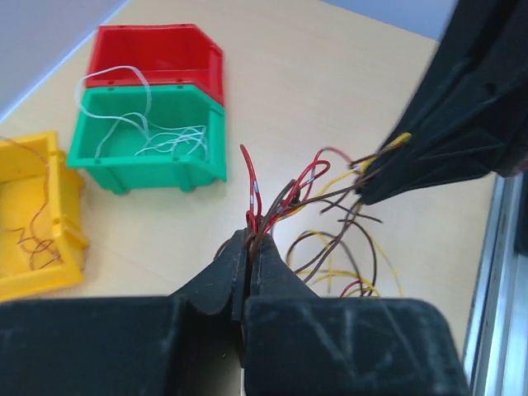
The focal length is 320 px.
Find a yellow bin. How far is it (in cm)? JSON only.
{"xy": [43, 239], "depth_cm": 40.3}
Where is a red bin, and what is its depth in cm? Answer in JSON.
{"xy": [171, 54], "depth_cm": 50.6}
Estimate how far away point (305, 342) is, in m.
0.031
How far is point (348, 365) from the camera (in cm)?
3.0
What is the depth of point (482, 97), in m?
0.143
